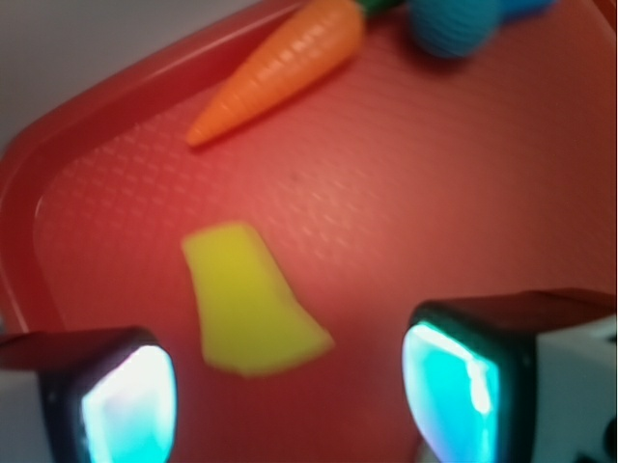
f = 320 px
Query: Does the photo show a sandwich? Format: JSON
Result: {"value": false}
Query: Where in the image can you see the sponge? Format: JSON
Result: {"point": [246, 304]}
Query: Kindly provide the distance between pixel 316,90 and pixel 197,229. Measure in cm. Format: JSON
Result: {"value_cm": 8.6}
